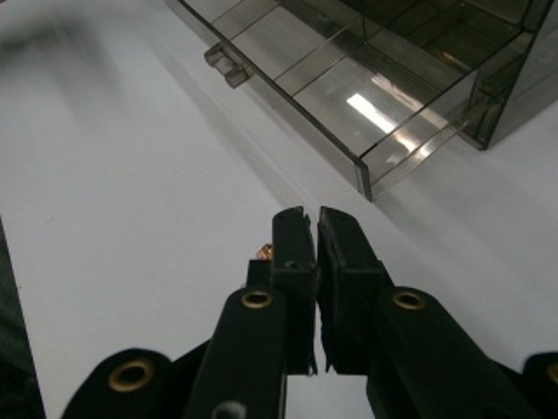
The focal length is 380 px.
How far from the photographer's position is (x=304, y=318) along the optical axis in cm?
7.6

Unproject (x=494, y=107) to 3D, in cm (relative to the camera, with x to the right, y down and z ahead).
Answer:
(10.3, -4.9, 18.3)

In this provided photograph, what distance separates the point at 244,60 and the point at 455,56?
0.340 feet

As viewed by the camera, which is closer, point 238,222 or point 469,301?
point 469,301

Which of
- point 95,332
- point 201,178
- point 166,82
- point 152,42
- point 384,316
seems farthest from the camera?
point 152,42

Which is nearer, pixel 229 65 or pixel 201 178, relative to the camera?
pixel 229 65

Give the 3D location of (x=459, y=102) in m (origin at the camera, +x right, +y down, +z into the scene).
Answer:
(0.079, -0.047, 0.167)

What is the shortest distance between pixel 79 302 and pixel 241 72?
0.517 ft

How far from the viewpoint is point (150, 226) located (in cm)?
22.7

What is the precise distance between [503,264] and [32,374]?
1.160 feet

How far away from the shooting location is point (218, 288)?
0.651ft

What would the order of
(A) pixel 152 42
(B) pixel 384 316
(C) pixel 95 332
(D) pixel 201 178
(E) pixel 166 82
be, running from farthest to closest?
(A) pixel 152 42 > (E) pixel 166 82 > (D) pixel 201 178 > (C) pixel 95 332 > (B) pixel 384 316

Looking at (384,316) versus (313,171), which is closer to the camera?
(384,316)

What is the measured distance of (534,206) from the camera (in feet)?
0.607

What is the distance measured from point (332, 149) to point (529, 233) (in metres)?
0.103

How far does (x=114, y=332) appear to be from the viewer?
198mm

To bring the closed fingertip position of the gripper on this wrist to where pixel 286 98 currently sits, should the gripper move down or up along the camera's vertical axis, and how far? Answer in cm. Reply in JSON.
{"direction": "up", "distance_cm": 5.7}

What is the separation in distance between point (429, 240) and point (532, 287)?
4.6cm

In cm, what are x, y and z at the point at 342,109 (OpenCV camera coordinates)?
(4.0, -6.3, 24.0)

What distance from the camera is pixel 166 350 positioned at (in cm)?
18.8

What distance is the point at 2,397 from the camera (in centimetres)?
30.0

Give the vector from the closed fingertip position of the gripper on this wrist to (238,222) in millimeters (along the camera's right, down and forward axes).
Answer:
(-30, 1, 103)

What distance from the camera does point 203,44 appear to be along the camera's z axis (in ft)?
1.001

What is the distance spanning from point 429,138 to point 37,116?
301 mm

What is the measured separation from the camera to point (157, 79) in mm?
296

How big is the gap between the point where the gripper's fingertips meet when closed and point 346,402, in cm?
9.2

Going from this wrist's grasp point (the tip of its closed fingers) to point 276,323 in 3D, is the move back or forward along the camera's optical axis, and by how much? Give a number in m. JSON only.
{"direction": "back", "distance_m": 0.050}
